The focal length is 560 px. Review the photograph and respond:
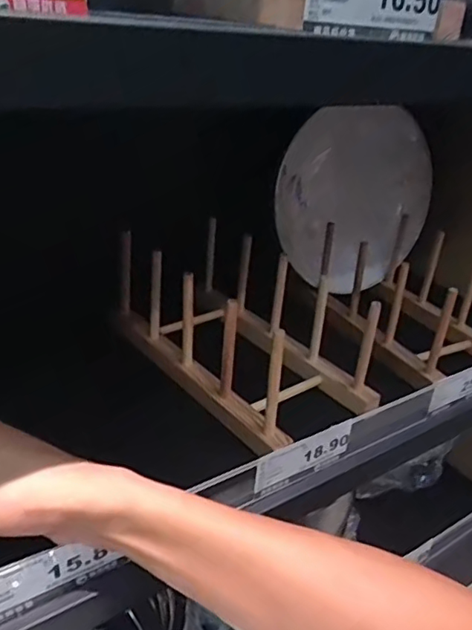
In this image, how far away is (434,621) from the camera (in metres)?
0.266

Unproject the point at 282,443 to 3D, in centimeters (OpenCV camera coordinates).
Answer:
(3.6, 10.0, 43.2)

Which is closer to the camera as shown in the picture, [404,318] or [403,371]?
[403,371]

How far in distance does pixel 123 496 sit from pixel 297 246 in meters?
0.443

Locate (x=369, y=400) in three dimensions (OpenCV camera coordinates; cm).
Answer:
(11.9, 7.6, 49.3)

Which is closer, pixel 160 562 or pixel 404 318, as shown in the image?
pixel 160 562

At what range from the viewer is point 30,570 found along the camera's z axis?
12.64 inches

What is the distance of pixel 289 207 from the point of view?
656mm

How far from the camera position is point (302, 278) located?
0.650m

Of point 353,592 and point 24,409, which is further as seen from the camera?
point 24,409

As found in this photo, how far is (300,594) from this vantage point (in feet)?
0.896

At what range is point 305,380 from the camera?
53.3cm

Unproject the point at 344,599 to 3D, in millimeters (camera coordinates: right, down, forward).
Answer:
(54, 141, 270)

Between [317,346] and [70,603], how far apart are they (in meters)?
0.297

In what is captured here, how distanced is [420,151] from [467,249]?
0.132m

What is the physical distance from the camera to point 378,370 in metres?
0.581

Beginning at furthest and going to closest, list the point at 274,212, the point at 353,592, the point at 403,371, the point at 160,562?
the point at 274,212 → the point at 403,371 → the point at 160,562 → the point at 353,592

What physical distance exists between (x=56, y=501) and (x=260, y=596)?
0.380 feet

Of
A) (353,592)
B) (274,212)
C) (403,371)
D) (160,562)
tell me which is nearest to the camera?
(353,592)

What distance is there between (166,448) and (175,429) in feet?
0.071

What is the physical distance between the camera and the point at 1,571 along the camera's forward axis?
12.19 inches

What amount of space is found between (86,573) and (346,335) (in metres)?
0.363

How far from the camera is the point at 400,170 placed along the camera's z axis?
26.26 inches
